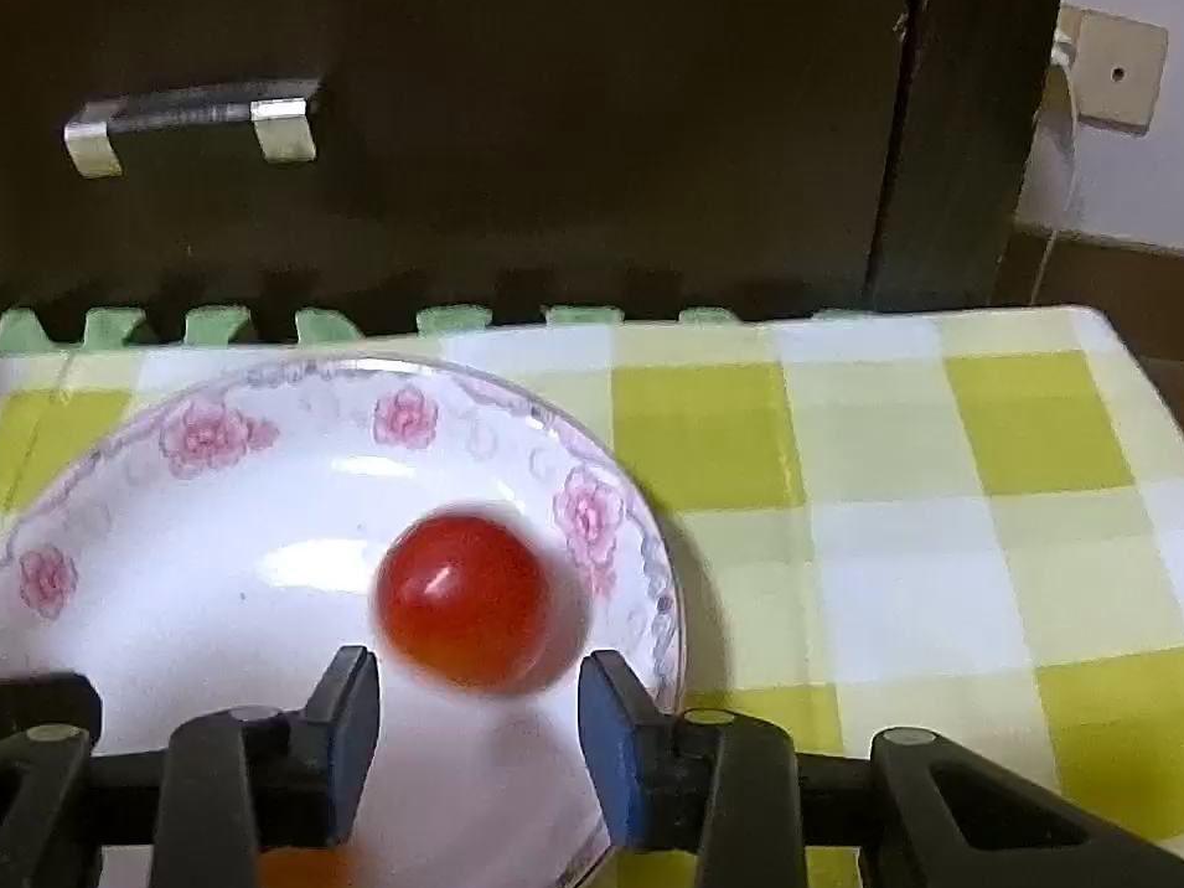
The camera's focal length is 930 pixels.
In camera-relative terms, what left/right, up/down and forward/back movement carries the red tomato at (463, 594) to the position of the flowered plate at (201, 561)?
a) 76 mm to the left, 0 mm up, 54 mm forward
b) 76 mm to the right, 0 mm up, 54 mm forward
a
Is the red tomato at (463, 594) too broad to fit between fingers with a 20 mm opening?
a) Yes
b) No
a
